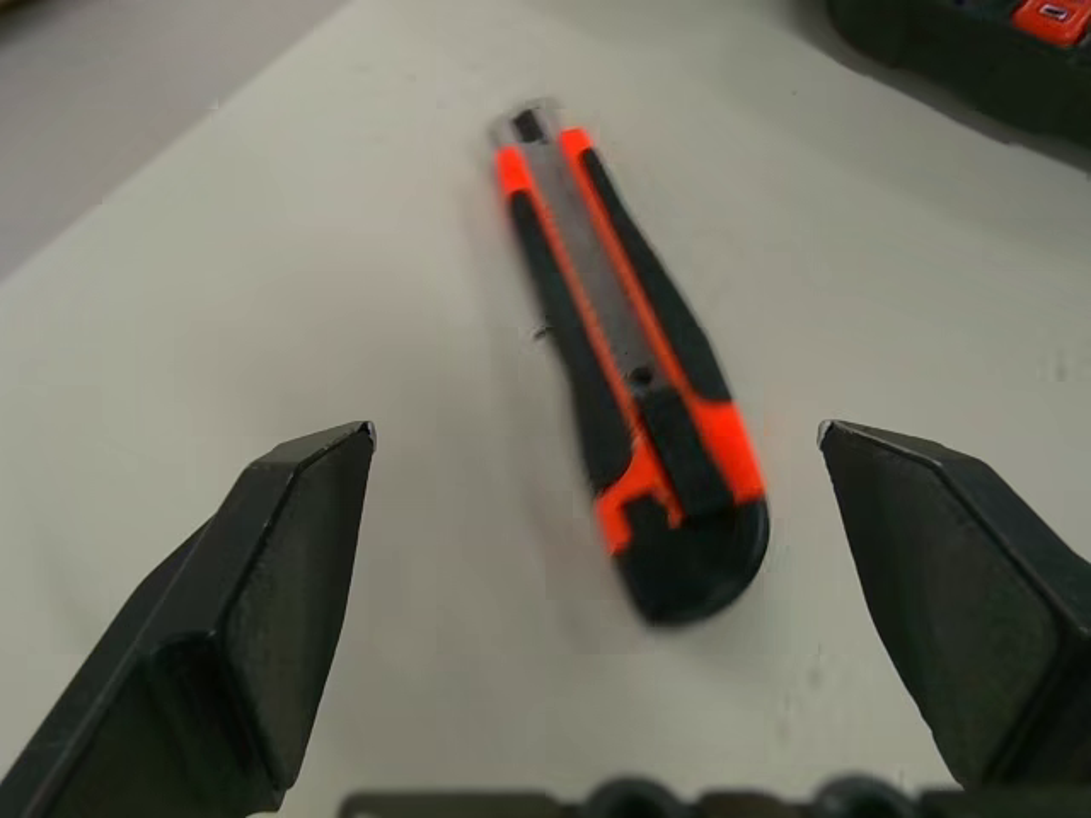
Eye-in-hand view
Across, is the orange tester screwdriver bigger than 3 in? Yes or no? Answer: No
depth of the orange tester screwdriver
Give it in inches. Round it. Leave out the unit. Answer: 6
